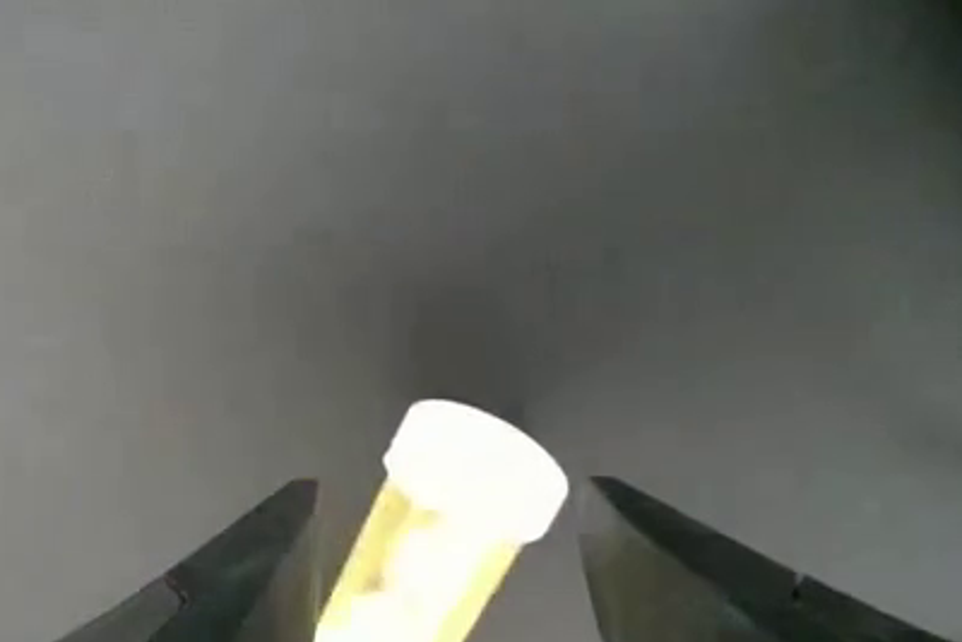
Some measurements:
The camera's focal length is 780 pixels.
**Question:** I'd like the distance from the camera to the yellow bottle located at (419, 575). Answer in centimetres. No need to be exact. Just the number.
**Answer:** 12

